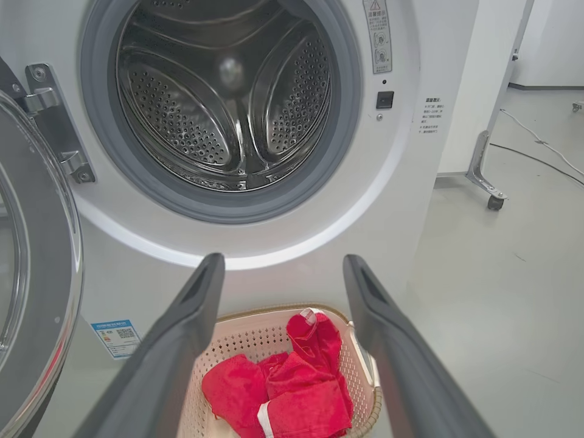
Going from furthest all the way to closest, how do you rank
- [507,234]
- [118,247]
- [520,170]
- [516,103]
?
[516,103] → [520,170] → [507,234] → [118,247]

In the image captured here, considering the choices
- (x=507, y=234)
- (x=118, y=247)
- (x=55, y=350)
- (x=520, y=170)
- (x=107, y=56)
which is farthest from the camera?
(x=520, y=170)

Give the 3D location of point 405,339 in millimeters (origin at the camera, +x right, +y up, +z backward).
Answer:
(26, -28, -69)

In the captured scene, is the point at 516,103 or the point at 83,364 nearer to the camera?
the point at 83,364

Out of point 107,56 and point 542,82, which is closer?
point 107,56

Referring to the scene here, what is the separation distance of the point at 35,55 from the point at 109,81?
0.07 m

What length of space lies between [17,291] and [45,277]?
3.2 cm

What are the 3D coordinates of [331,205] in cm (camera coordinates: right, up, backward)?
(6.1, 2.0, -45.2)

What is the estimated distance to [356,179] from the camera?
1.421 ft

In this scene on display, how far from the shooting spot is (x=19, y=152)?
0.21 m

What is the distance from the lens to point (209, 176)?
1.417 feet

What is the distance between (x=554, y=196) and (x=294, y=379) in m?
1.21

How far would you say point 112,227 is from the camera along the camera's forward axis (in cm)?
40.6

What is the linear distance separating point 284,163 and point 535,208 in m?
1.03

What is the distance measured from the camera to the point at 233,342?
20.06 inches

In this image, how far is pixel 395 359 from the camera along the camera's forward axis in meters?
0.07

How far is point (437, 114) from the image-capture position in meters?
0.38

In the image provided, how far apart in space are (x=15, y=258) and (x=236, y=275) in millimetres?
282

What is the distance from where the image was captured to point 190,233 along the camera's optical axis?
447mm

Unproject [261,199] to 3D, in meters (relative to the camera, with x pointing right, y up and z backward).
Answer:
(-0.043, 0.028, -0.436)

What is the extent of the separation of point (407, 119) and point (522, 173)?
1.19 metres

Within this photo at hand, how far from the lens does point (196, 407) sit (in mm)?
446
